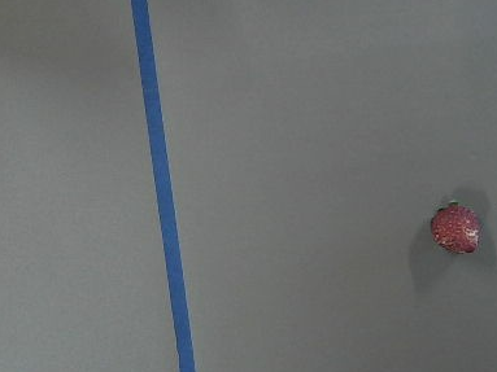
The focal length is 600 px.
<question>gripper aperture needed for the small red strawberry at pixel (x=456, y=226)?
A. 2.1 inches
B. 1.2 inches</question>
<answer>B</answer>
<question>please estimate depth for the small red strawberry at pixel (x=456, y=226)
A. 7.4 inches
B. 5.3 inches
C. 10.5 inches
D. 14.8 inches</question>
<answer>D</answer>
